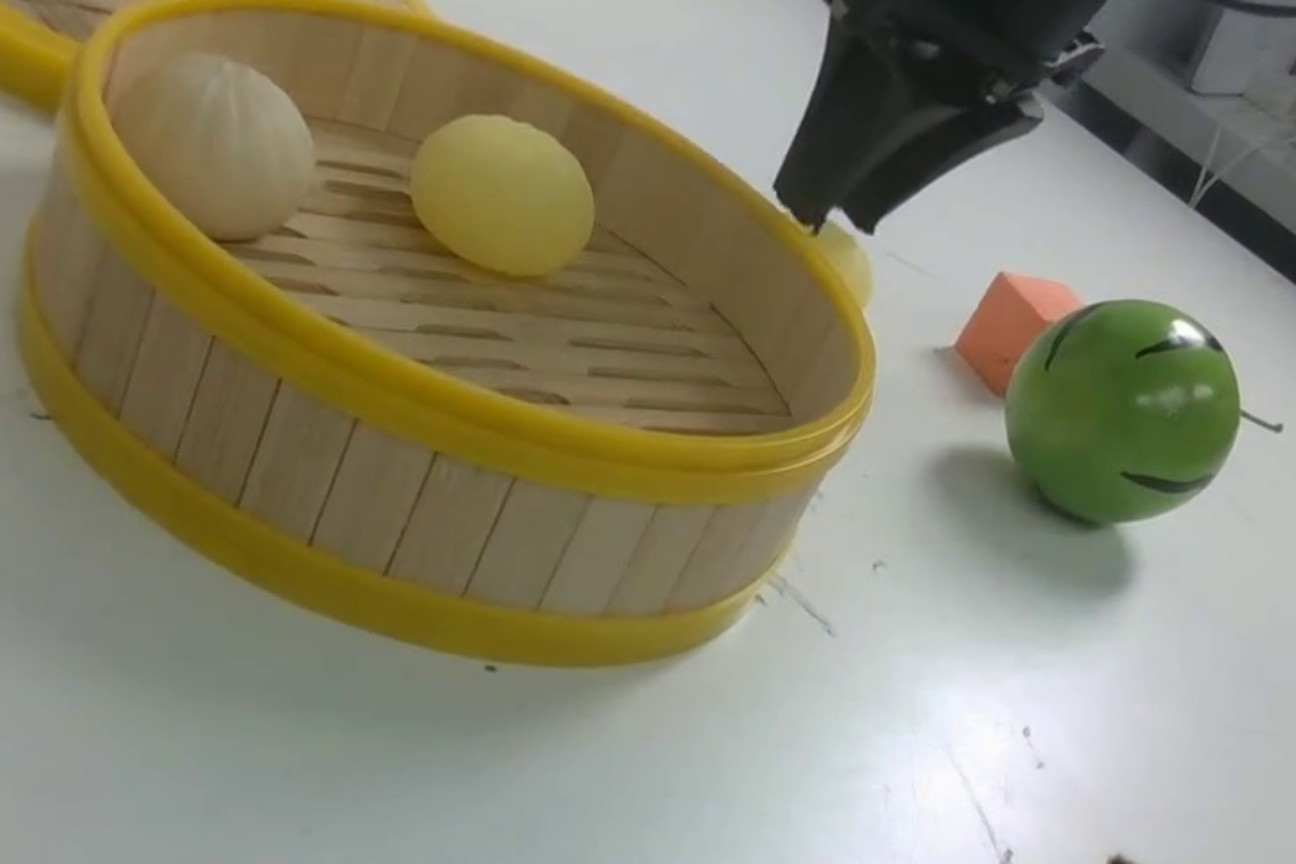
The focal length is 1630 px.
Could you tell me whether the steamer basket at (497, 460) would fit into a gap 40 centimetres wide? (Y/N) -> Y
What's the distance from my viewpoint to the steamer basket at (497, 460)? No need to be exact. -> About 35 centimetres
